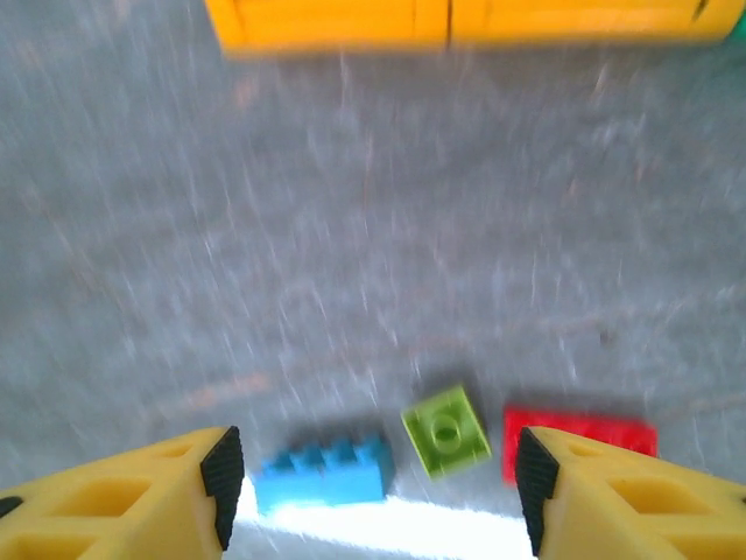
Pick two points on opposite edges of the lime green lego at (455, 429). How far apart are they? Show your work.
Physical span ≈ 3.2 cm
Endpoints: (415, 448), (477, 419)
Span in the image = √((477 - 415)² + (448 - 419)²) = 68 px
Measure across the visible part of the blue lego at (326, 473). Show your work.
Physical span ≈ 6.7 cm
Endpoints: (254, 482), (393, 466)
Span in the image = √((393 - 254)² + (482 - 466)²) = 140 px
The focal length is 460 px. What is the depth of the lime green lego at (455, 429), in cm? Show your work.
Distance from the camera = focal length · physical span / span in the image = 460 · 3.2 / 68 = 21.6 cm
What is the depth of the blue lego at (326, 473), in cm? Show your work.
Distance from the camera = focal length · physical span / span in the image = 460 · 6.7 / 140 = 22.0 cm
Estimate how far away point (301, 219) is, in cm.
25.6
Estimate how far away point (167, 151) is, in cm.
27.6
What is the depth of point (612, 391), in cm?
21.8
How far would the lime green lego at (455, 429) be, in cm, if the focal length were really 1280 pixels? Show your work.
Distance from the camera = focal length · physical span / span in the image = 1280 · 3.2 / 68 = 60.2 cm
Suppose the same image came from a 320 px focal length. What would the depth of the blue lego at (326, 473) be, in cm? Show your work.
Distance from the camera = focal length · physical span / span in the image = 320 · 6.7 / 140 = 15.3 cm
